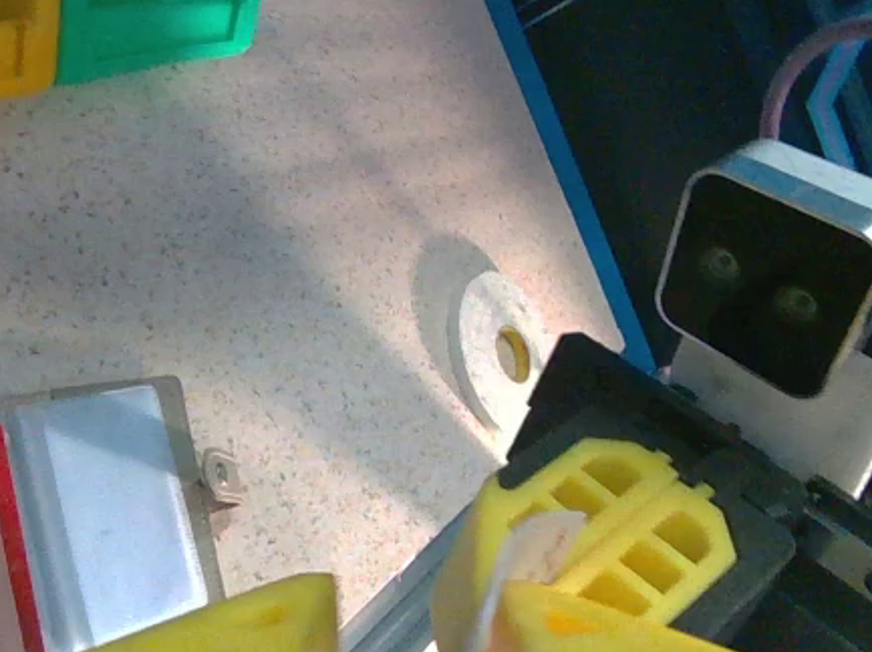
Input: If you guide a person facing the camera toward the single card holder near (117, 506) by clock directions, with 12 straight ahead, is it closer to 9 o'clock or 3 o'clock?
Output: 3 o'clock
Input: Gust hitting the single card holder near (117, 506) on its outward-facing side: would it move left or right in the photo?
Output: right
